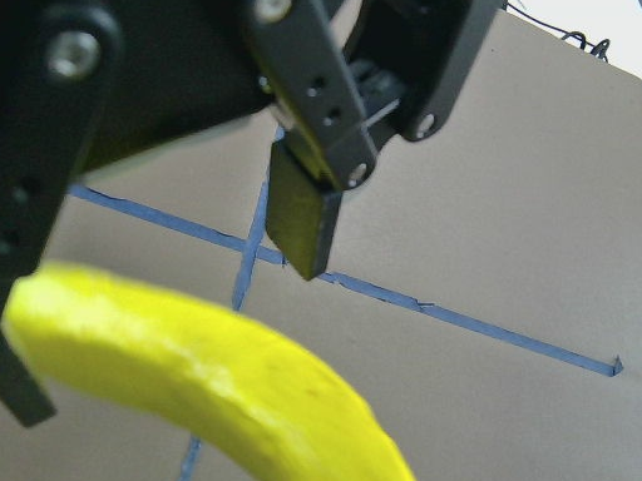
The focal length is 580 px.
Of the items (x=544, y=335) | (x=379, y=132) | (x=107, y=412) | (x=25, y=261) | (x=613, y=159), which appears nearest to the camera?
(x=25, y=261)

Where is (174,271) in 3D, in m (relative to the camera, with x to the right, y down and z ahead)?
(-0.090, 0.019, 0.359)

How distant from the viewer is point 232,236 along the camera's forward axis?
38.6cm

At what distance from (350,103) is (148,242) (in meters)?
0.280

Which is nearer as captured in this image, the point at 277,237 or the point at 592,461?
the point at 277,237

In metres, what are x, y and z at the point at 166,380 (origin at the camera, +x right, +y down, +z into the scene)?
(-0.043, 0.039, 0.161)

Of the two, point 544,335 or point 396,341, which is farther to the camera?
point 544,335

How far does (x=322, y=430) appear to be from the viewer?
0.155m

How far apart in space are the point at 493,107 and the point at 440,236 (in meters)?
0.176

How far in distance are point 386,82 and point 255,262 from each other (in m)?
0.263

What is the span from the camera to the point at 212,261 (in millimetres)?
371

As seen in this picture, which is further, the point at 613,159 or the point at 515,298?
the point at 613,159

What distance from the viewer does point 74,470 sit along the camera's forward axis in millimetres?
290

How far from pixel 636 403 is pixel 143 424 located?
0.366 meters

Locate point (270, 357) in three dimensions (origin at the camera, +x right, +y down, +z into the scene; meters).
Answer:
(-0.015, 0.034, 0.169)

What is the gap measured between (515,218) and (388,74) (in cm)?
39.1

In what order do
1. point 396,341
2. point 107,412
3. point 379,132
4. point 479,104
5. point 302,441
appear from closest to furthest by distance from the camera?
point 379,132 → point 302,441 → point 107,412 → point 396,341 → point 479,104

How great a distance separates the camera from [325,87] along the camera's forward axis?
10.1cm

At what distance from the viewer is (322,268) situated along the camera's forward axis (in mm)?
161

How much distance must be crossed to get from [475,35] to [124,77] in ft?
0.237

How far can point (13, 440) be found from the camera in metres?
0.287

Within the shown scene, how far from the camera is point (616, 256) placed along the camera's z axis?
0.514 metres

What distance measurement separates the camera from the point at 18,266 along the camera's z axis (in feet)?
0.288
